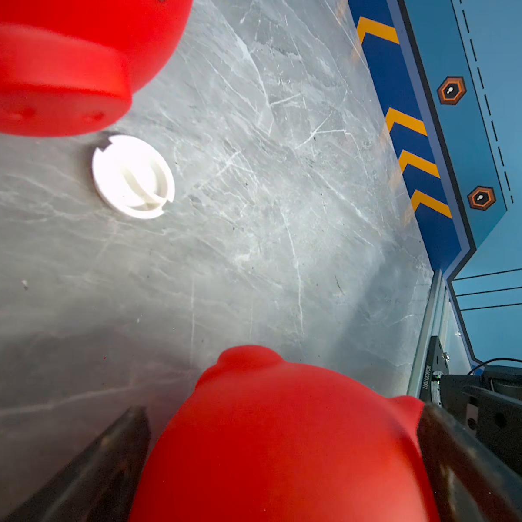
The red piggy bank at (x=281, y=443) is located 2 cm from the end effector's fingertips.
